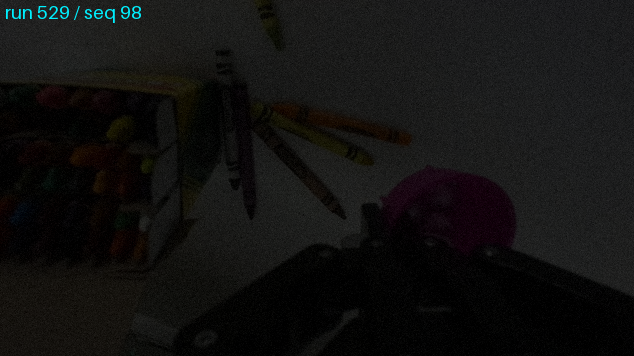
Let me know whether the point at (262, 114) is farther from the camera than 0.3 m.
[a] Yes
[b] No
[b] No
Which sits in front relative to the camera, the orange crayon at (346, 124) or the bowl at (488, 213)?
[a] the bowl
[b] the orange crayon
[a] the bowl
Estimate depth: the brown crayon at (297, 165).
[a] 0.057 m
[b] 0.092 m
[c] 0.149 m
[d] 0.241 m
[d] 0.241 m
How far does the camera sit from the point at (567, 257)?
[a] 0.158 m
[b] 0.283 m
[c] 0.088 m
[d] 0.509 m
[b] 0.283 m
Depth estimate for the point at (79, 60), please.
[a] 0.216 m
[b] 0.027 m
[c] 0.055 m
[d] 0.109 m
[a] 0.216 m
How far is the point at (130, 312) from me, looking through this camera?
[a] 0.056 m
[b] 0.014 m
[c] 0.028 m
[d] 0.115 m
[d] 0.115 m
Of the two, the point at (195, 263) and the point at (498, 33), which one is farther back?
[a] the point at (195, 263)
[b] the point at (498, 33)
[a] the point at (195, 263)
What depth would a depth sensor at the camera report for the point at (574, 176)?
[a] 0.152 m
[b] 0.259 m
[b] 0.259 m
